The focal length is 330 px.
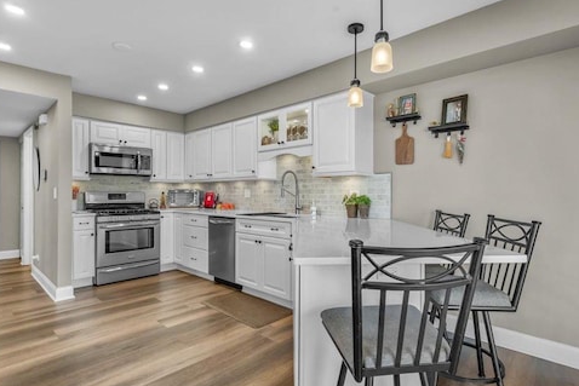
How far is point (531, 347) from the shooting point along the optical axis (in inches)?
89.6

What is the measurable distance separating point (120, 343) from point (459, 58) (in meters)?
3.37

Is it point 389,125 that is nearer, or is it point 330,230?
point 330,230

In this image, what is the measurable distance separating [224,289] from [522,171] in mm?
3314

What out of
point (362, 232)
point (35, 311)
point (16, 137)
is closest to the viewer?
point (362, 232)

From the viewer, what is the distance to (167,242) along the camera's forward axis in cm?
496

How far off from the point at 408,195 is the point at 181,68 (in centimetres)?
267

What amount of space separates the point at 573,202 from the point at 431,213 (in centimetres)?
100

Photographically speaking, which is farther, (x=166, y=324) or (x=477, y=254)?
(x=166, y=324)

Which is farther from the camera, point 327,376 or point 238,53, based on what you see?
point 238,53

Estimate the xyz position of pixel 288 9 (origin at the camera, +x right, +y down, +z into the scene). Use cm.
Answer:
(0, -132, 236)

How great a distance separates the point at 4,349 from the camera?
2610 mm

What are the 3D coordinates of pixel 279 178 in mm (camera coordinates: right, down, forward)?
(-121, -196, 4390)

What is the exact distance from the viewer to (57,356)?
2.47 meters

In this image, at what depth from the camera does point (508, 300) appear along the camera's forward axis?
1607 mm

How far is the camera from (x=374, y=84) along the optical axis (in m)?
2.97

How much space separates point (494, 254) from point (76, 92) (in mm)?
4976

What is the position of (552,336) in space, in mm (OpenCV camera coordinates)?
(1867, 1019, 2201)

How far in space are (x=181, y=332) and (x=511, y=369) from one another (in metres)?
2.48

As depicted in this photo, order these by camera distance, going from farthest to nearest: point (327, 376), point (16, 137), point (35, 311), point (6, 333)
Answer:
point (16, 137) > point (35, 311) > point (6, 333) > point (327, 376)

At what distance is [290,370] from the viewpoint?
2.16 meters

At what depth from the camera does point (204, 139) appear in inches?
202

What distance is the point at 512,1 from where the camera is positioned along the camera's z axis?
2.08 meters
